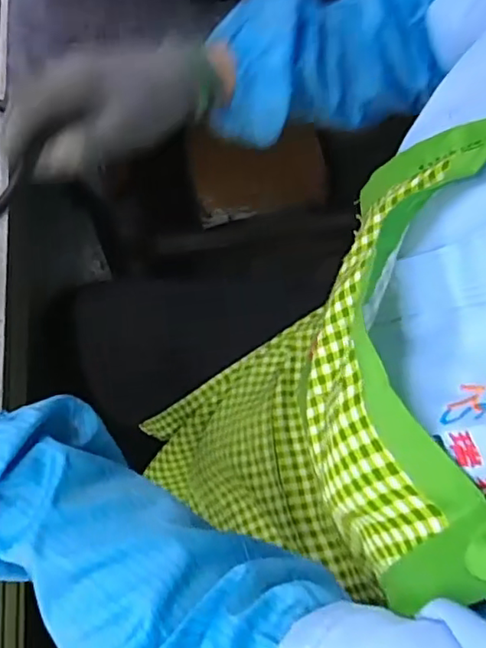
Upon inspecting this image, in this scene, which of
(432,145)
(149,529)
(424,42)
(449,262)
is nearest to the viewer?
(449,262)

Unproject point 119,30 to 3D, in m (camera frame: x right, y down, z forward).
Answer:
(-0.135, -0.322, 0.559)

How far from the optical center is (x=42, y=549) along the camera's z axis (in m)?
0.331

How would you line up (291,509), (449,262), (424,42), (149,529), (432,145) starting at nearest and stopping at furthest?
1. (449,262)
2. (432,145)
3. (149,529)
4. (424,42)
5. (291,509)

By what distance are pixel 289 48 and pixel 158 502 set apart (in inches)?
11.95

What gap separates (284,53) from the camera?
359 mm

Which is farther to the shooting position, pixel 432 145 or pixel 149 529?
pixel 149 529

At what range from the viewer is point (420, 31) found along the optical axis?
39.6 cm

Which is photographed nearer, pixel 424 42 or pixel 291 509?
pixel 424 42

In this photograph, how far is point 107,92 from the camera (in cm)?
33.5

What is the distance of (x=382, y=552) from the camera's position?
0.293 meters

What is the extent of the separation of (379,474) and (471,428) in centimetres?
5.0

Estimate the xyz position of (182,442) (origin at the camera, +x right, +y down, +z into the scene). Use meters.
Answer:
(-0.067, 0.115, 0.613)

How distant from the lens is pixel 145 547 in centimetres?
34.2

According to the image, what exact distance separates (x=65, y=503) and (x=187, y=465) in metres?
0.273

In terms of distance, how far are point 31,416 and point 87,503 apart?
2.39 inches

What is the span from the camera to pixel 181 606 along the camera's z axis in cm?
33.3

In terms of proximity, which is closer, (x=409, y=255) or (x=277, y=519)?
(x=409, y=255)

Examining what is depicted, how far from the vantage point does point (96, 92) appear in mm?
331

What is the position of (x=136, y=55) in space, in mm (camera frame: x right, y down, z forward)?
(-72, -184, 353)

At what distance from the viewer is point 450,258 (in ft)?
0.896

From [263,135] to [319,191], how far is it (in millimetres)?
766

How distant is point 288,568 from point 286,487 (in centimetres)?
13.9
